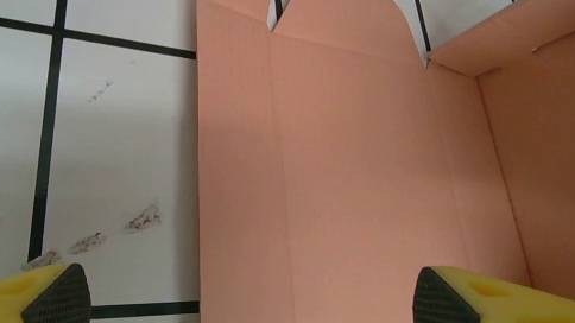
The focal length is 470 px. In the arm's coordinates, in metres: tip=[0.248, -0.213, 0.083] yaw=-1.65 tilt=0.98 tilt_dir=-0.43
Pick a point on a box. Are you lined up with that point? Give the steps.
Box: pixel (359, 166)
Spot straight below the gripper: (145, 306)
Gap right in the picture ~ 0.094 m
Gap up in the picture ~ 0.064 m
Picture right, in the arm's axes = (cos(yaw), sin(yaw)) = (cos(-1.65), sin(-1.65)) = (-0.079, -0.997)
Picture up, in the arm's axes = (-sin(yaw), cos(yaw)) = (0.997, -0.079)
Move = gap right * picture right + gap up * picture up = 0.094 * (-0.079, -0.997) + 0.064 * (0.997, -0.079) = (0.056, -0.099) m
Target = tip + move = (0.248, -0.213) + (0.056, -0.099) = (0.304, -0.312) m
Length of the move = sqrt(0.056**2 + (-0.099)**2) = 0.114 m
Lined up (within 0.02 m)? 0.114 >= 0.02, so no
